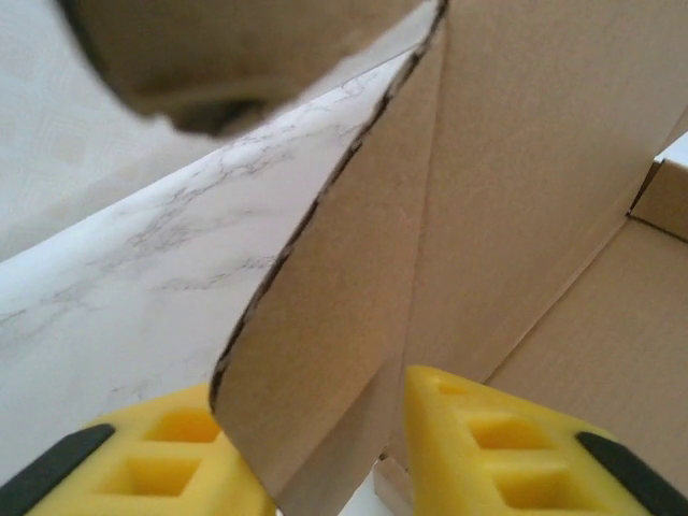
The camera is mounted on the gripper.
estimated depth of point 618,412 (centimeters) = 21.8
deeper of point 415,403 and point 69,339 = point 69,339
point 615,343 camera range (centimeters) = 24.1
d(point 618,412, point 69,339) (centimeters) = 32.5
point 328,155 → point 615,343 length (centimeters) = 26.7
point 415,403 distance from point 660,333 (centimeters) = 23.8
